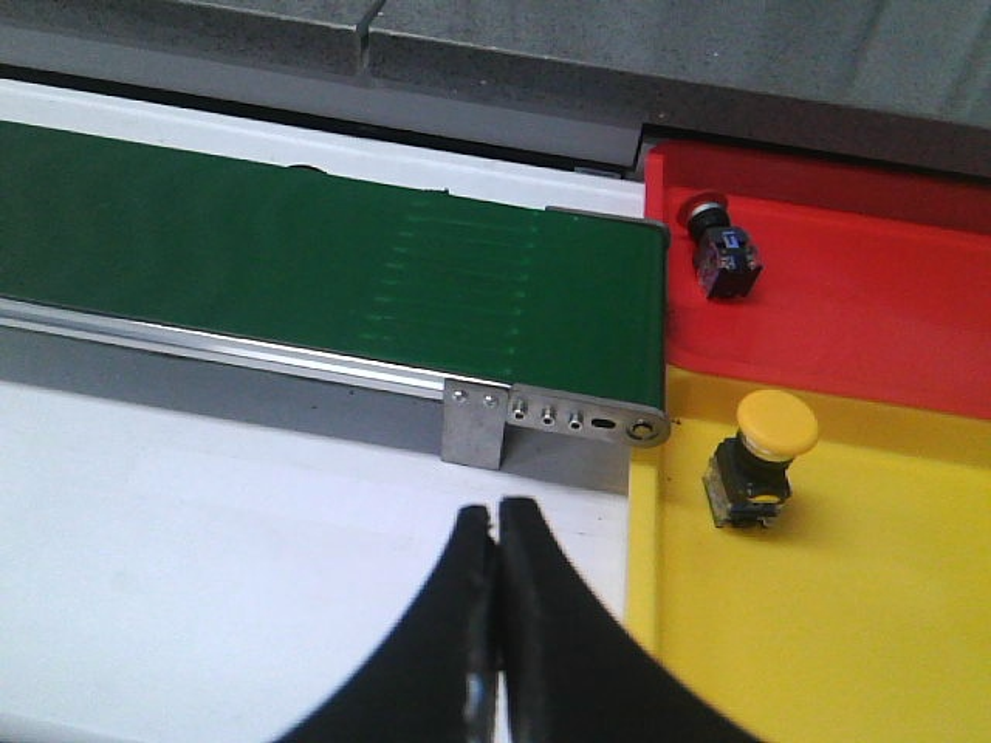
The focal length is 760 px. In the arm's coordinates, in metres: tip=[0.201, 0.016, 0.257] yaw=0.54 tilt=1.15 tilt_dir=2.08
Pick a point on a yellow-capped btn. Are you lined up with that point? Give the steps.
Yellow-capped btn: at (745, 480)
Going straight down, the gripper lands: below the image
Error right in the image ≈ 0.131 m
Error up in the image ≈ 0.165 m
Image right, in the arm's axes = (cos(yaw), sin(yaw)) = (cos(0.54), sin(0.54)) = (0.858, 0.514)
Image up, in the arm's axes = (-sin(yaw), cos(yaw)) = (-0.514, 0.858)
Move = error right × image right + error up × image up = 0.131 × (0.858, 0.514) + 0.165 × (-0.514, 0.858) = (0.028, 0.209) m
Goal = tip + move = (0.201, 0.016) + (0.028, 0.209) = (0.229, 0.225) m
Length of the move = √(0.028² + 0.209²) = 0.211 m
Lined up (within 0.02 m)? 0.211 ≥ 0.02, so no
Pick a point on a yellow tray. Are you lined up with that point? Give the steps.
Yellow tray: at (830, 626)
Going straight down, the gripper lands: below the image
Error right in the image ≈ 0.170 m
Error up in the image ≈ 0.110 m
Image right, in the arm's axes = (cos(yaw), sin(yaw)) = (cos(0.54), sin(0.54)) = (0.858, 0.514)
Image up, in the arm's axes = (-sin(yaw), cos(yaw)) = (-0.514, 0.858)
Move = error right × image right + error up × image up = 0.170 × (0.858, 0.514) + 0.110 × (-0.514, 0.858) = (0.089, 0.182) m
Goal = tip + move = (0.201, 0.016) + (0.089, 0.182) = (0.290, 0.198) m
Length of the move = √(0.089² + 0.182²) = 0.203 m
Lined up (within 0.02 m)? 0.203 ≥ 0.02, so no
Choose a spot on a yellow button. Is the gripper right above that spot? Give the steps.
Yellow button: at (779, 426)
Going straight down, the gripper lands: below the image
Error right in the image ≈ 0.138 m
Error up in the image ≈ 0.169 m
Image right, in the arm's axes = (cos(yaw), sin(yaw)) = (cos(0.54), sin(0.54)) = (0.858, 0.514)
Image up, in the arm's axes = (-sin(yaw), cos(yaw)) = (-0.514, 0.858)
Move = error right × image right + error up × image up = 0.138 × (0.858, 0.514) + 0.169 × (-0.514, 0.858) = (0.032, 0.216) m
Goal = tip + move = (0.201, 0.016) + (0.032, 0.216) = (0.233, 0.232) m
Length of the move = √(0.032² + 0.216²) = 0.218 m
Lined up (within 0.02 m)? 0.218 ≥ 0.02, so no
